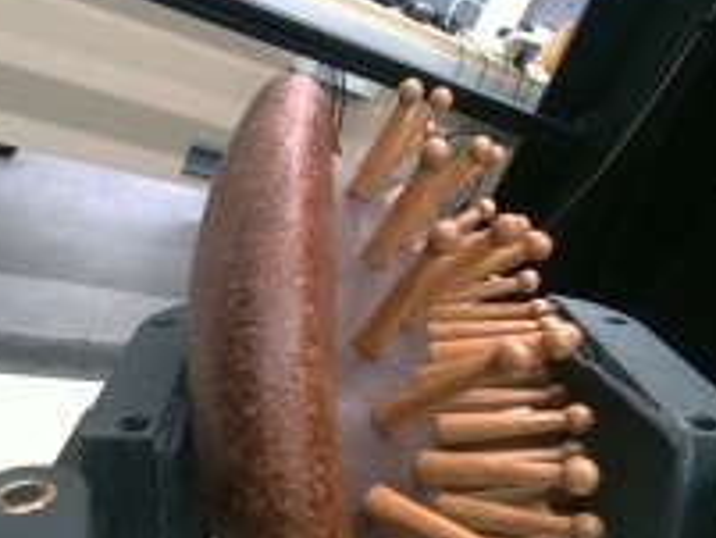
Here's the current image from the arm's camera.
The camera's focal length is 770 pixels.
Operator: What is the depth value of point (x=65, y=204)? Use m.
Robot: I'd estimate 1.82m.
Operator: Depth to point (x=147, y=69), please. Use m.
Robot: Close to 1.26m.
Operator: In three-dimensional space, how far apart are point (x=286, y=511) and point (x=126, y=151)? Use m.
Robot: Approximately 1.34m.
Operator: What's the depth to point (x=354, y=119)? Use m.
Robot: 1.45m or so.
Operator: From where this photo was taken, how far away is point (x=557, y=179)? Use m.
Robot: Its depth is about 1.37m.
